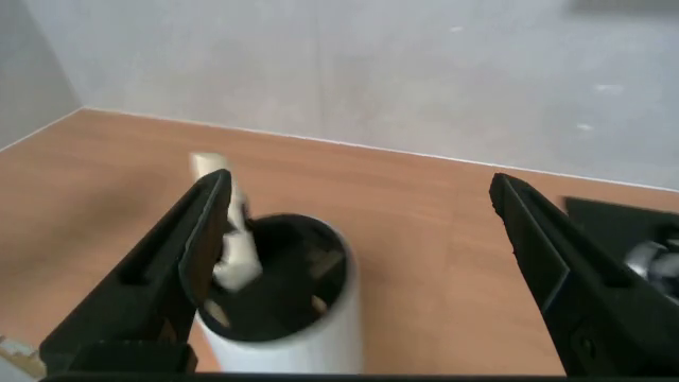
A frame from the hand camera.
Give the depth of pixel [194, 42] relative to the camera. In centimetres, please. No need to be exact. roughly 78 cm
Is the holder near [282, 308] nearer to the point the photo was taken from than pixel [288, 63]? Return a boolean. true
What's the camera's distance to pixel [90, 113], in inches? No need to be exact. roughly 40 in
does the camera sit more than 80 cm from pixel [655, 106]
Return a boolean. false
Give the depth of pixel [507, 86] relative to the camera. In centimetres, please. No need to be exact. roughly 62 cm
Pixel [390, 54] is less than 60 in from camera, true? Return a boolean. true
